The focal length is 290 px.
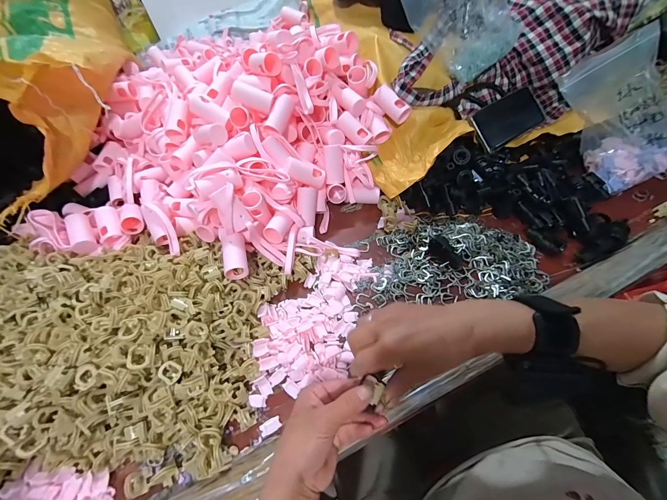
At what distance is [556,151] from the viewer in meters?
0.539

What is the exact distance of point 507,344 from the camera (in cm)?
24.0

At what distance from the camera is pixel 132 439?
1.048 feet

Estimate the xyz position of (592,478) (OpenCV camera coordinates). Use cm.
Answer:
(26.7, 23.6, 29.8)

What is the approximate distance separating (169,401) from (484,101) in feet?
2.195

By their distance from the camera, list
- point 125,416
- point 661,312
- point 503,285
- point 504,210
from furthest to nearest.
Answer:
point 504,210 > point 503,285 > point 125,416 > point 661,312

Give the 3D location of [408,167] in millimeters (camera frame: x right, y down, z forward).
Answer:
(127, -140, 490)

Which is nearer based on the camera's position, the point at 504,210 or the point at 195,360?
the point at 195,360

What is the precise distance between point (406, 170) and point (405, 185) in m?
0.039

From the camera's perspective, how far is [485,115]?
0.614m

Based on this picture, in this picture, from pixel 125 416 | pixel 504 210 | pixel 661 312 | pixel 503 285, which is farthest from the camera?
pixel 504 210

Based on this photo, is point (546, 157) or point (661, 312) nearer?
point (661, 312)

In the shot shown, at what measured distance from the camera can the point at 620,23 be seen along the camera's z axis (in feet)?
1.613

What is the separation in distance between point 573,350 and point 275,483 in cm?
27.0

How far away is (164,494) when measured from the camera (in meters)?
0.310

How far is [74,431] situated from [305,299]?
0.969 feet

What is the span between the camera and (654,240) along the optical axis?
420mm

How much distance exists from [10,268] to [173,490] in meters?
0.415

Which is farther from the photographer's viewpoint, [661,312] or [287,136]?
[287,136]

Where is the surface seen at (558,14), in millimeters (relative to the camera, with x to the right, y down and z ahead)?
(371, -389, 477)

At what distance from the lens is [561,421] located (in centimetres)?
40.8

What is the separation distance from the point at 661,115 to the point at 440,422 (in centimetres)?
59.2

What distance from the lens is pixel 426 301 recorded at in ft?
1.356
